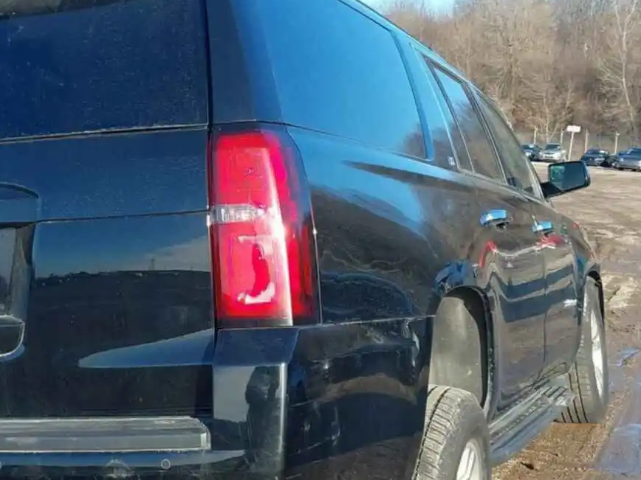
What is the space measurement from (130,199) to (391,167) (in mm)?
983

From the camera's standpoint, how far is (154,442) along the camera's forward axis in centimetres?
238

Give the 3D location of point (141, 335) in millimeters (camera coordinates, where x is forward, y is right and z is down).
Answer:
(2444, -419, 225)

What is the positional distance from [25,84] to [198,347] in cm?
85

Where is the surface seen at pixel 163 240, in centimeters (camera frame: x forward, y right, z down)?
(245, -37, 0)

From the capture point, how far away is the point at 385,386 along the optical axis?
2.74 m

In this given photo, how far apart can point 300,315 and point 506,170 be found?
281cm

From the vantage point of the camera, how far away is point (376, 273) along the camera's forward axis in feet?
9.23

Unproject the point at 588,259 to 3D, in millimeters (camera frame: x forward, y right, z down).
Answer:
(6005, 1450, 116)

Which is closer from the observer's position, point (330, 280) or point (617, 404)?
point (330, 280)

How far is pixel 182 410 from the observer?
2417 millimetres

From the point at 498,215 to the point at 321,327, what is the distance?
1780 mm

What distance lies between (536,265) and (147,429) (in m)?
2.59

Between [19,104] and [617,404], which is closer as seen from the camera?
[19,104]

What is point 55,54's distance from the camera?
8.86 ft

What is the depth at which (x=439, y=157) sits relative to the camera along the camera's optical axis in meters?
3.90

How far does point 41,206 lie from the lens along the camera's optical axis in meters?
2.50

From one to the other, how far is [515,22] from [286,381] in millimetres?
83707

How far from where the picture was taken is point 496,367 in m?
3.85

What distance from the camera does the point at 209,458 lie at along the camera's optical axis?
2372mm
